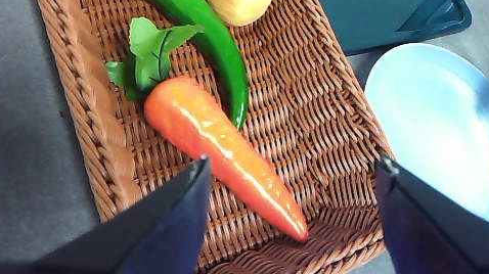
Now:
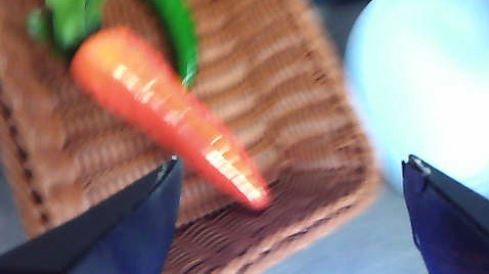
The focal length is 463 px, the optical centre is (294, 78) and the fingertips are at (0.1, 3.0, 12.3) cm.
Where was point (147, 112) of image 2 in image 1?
[206, 147]
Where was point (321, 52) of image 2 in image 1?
[357, 96]
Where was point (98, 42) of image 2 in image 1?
[169, 86]
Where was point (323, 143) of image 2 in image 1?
[360, 181]
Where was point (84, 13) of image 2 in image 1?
[159, 60]
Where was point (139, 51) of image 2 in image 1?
[200, 95]
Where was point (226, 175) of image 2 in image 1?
[272, 207]
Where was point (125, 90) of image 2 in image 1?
[188, 127]
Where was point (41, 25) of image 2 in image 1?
[119, 71]
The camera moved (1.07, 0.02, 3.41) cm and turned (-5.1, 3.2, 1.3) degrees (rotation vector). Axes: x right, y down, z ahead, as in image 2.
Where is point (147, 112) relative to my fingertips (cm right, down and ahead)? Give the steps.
Same point in image 1: (206, 147)
Lens distortion: small
With the camera's turn undone = (206, 147) rotated by (5.1, -3.2, -1.3) degrees = (181, 108)
Shift in x = 181 - 147 = 34 px
Pixels from centre = 181 - 294 = -113 px
Depth = (focal length * move right - pixels from centre * move ahead) / shift = (463 * 1.07 - (-113) * 3.41) / 34 = (495.41 - (-385.33)) / 34 = 880.74 / 34 = 25.9 cm
Right of the camera = (x - centre x) * depth / focal length = (147 - 294) * 25.9 / 463 = -8.2 cm
Down from the camera = (y - centre y) * depth / focal length = (112 - 78) * 25.9 / 463 = 1.9 cm
Offset = (right, down, depth) - fingertips = (-8.2, 1.9, 25.9) - (0.1, 3.0, 12.3) = (-8.3, -1.1, 13.6) cm
Is that point where the fingertips would close? no
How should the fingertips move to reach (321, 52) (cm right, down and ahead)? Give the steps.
Same point in image 1: (357, 96)
Lens distortion: small, but there's too little parallax to triangulate reliably
Estimated depth ~ 30.9 cm
Right of the camera = (x - centre x) * depth / focal length = (321 - 294) * 30.9 / 463 = 1.8 cm
Down from the camera = (y - centre y) * depth / focal length = (52 - 78) * 30.9 / 463 = -1.7 cm
Offset = (right, down, depth) - fingertips = (1.8, -1.7, 30.9) - (0.1, 3.0, 12.3) = (1.7, -4.7, 18.6) cm
Is that point where the fingertips would close? no
